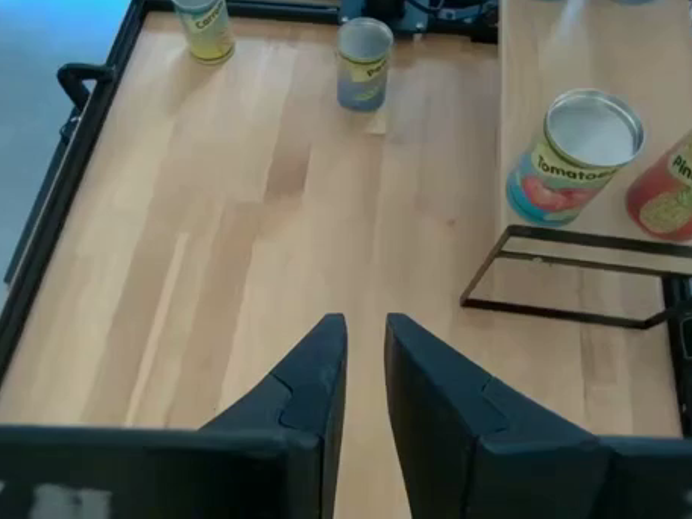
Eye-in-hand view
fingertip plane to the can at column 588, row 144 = 258 millimetres
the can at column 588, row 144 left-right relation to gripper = right
